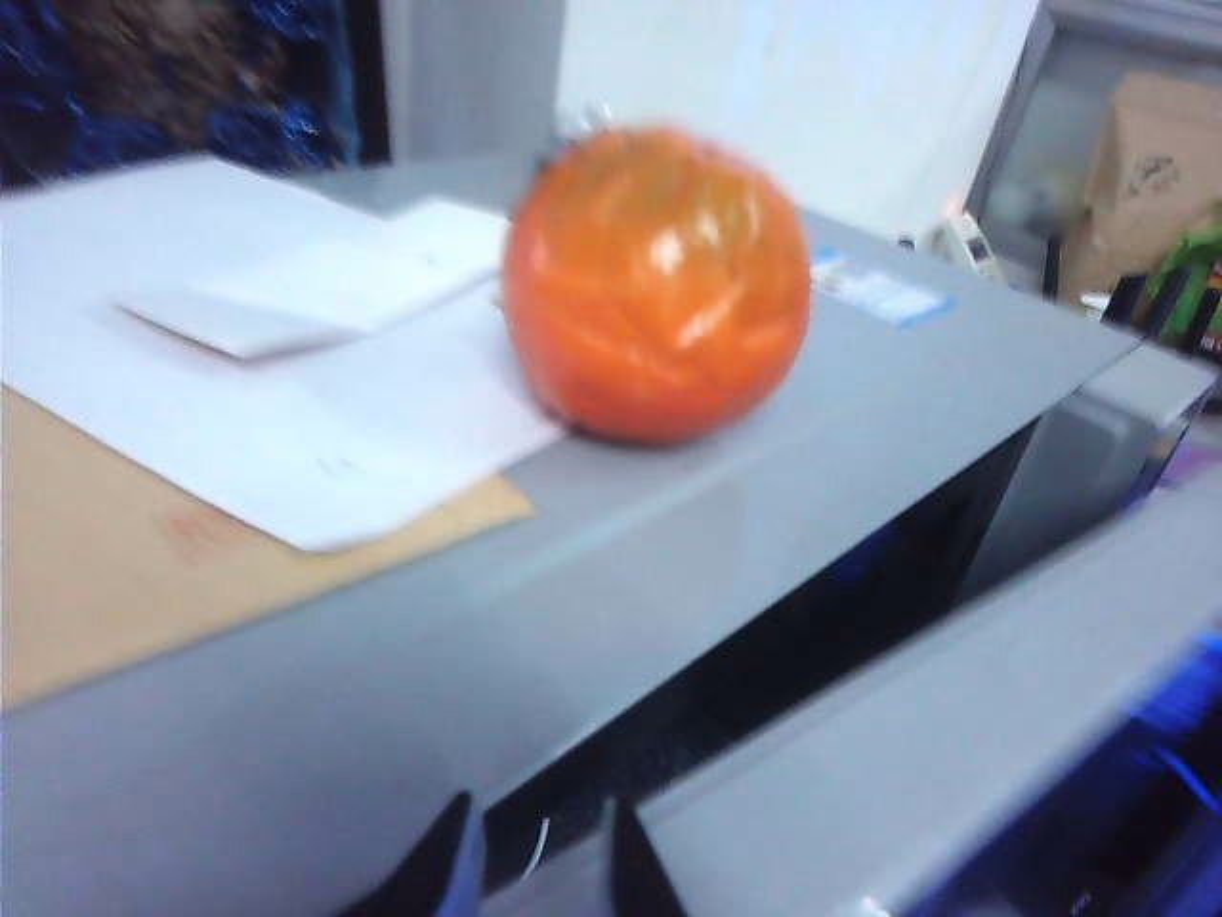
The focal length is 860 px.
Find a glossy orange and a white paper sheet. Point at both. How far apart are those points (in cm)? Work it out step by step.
Glossy orange: pixel (655, 276), depth ≈ 18.0 cm
White paper sheet: pixel (325, 447), depth ≈ 19.7 cm
Difference across the image ≈ 8.2 cm
Depth difference = 19.7 - 18.0 = 1.7 cm
Total distance = √(difference across the image² + depth difference²) = √(8.2² + 1.7²) = 8.4 cm
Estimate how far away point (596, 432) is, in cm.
22.3
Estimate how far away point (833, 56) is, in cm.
71.0
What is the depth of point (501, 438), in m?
0.21
